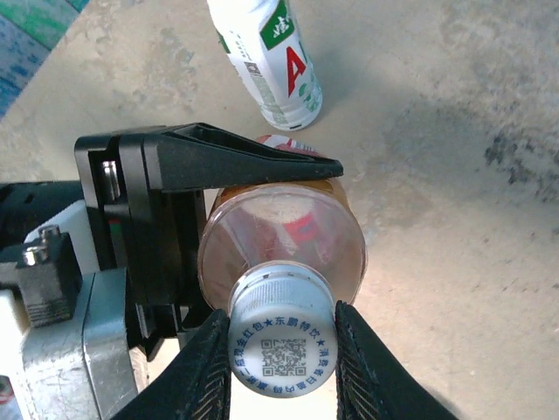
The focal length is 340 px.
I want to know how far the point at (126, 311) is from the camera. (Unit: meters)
0.088 meters
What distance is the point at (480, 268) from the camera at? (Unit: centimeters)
29.5 centimeters
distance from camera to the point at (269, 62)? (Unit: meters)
0.262 meters
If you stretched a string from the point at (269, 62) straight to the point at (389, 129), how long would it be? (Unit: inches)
5.9 inches
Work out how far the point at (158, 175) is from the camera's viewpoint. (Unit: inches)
4.9 inches
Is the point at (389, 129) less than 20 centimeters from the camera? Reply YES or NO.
NO
